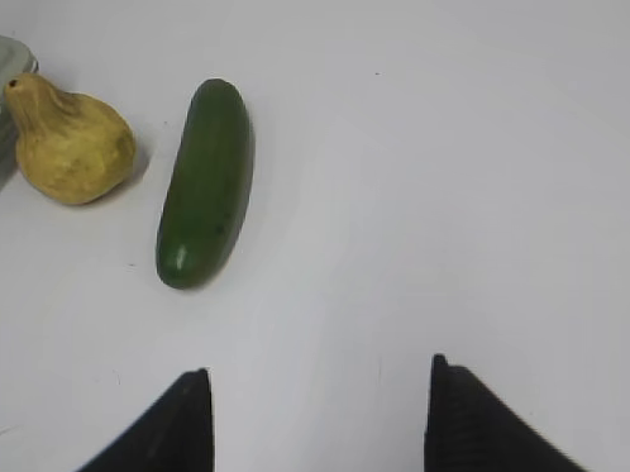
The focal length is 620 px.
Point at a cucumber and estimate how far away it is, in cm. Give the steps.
Pixel: (205, 179)
Edges: (170, 176), (248, 196)
Apparent span = √((248 − 170)² + (196 − 176)²) = 81 px
True span ≈ 5.3 cm
Distance from the camera = focal length × true span ÷ apparent span = 620 × 5.3 ÷ 81 = 40.6 cm
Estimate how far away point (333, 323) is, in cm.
38.9
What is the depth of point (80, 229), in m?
0.427
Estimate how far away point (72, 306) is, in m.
0.393
